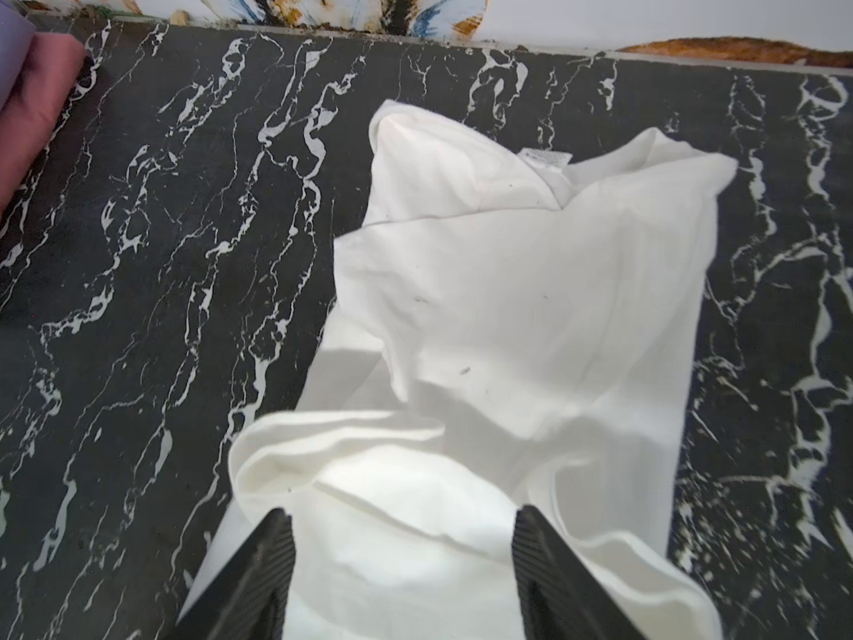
can u tell if the pinkish t-shirt located at (22,157) is left or right of gripper
[A] right
[B] left
Answer: B
After a 40cm push forward along its pointing axis, is the end effector still shy of the pinkish t-shirt located at (22,157)?
[A] Yes
[B] No
Answer: B
The shirt located at (526,286) sideways from the fingers: how far?
[A] right 7.5cm
[B] left 7.5cm
Answer: A
If I'm looking through this camera, how far away is the shirt located at (526,286)?
[A] 13.5cm
[B] 24.0cm
Answer: B
